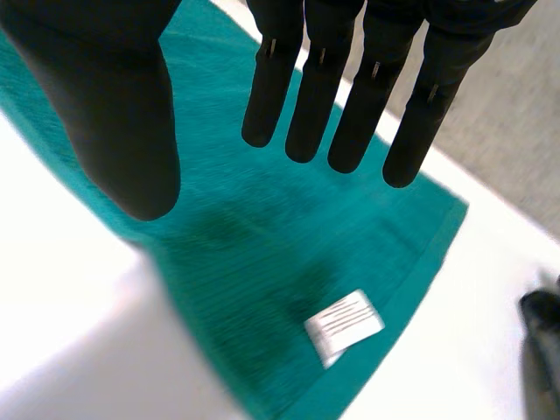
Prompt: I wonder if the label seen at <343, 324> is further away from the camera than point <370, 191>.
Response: Nope

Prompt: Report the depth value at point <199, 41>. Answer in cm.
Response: About 42.9 centimeters

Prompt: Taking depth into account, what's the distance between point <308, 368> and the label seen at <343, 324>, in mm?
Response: About 35 millimeters

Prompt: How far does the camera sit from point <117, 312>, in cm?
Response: About 17.1 centimeters

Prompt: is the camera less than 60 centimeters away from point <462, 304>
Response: Yep

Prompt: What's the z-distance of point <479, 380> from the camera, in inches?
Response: About 9.1 inches

